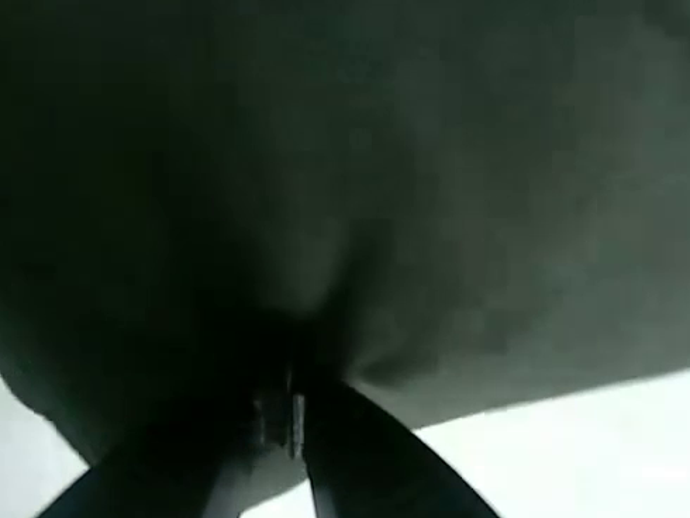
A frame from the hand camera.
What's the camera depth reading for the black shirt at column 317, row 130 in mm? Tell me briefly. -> It's roughly 119 mm from the lens.
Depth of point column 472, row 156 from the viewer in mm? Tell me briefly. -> About 123 mm from the camera.
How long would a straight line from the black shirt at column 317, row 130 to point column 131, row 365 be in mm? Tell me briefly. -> Approximately 67 mm.
